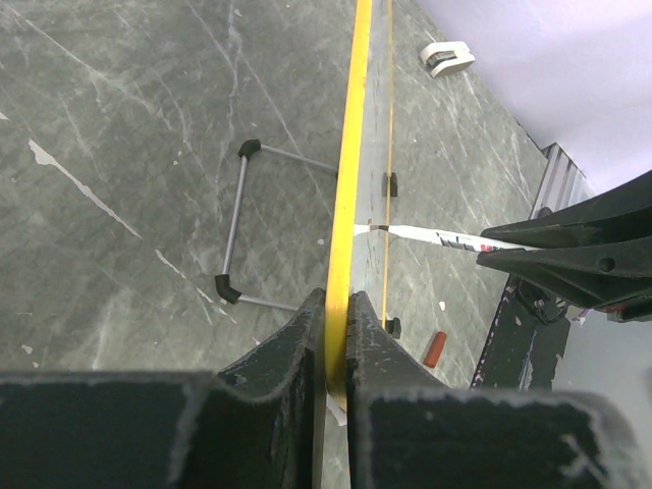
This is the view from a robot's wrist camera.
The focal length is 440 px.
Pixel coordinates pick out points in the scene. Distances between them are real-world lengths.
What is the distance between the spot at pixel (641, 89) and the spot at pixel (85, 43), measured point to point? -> Looks like 751 mm.
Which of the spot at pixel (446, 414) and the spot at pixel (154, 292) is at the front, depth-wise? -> The spot at pixel (446, 414) is in front.
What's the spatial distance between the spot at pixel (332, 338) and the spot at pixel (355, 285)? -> Roughly 33 mm in a straight line.
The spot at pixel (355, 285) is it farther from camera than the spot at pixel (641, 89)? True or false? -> False
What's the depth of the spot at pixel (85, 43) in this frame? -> Maybe 367 mm.
